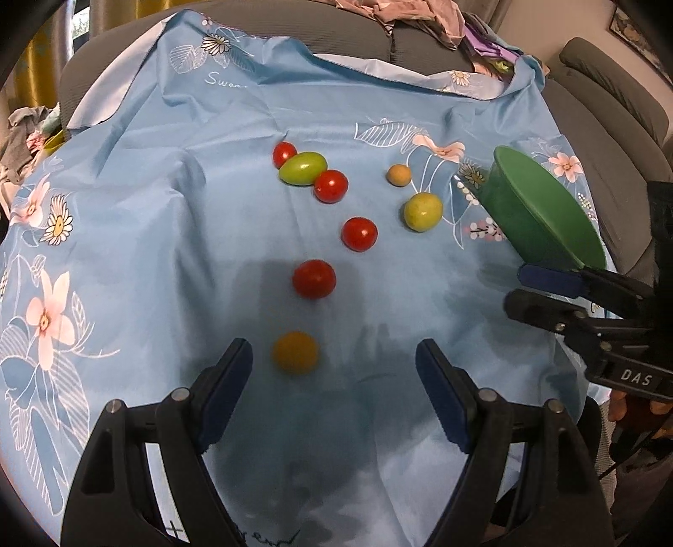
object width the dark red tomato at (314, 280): 2.9 cm
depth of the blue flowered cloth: 15.2 cm
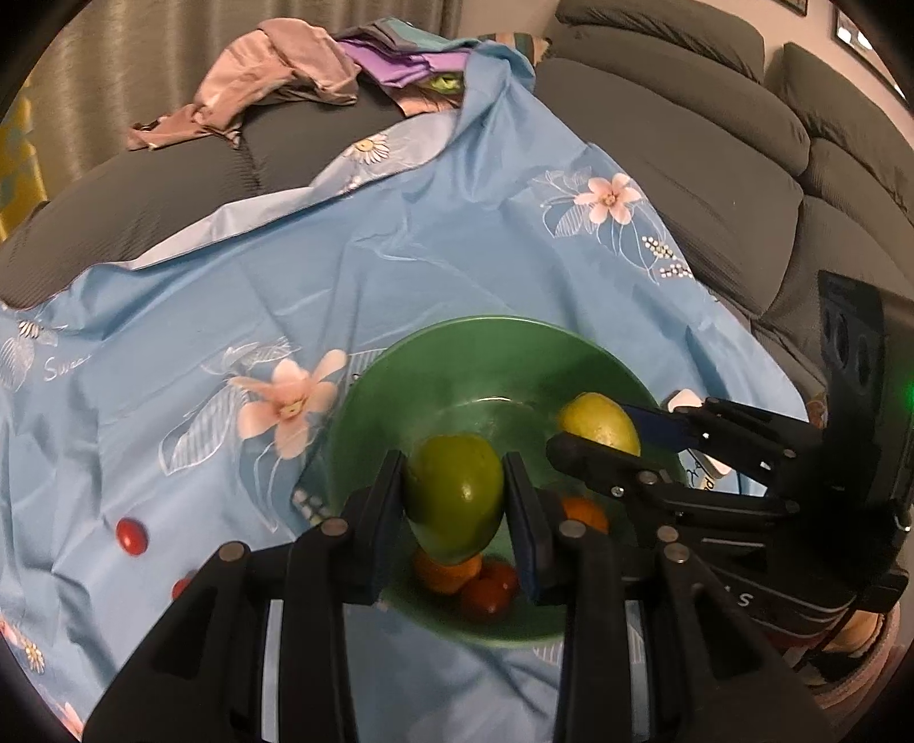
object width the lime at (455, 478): 2.9 cm
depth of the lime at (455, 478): 9.6 cm
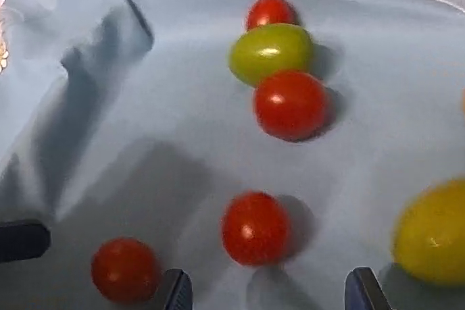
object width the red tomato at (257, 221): 2.5 cm
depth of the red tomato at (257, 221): 14.5 cm
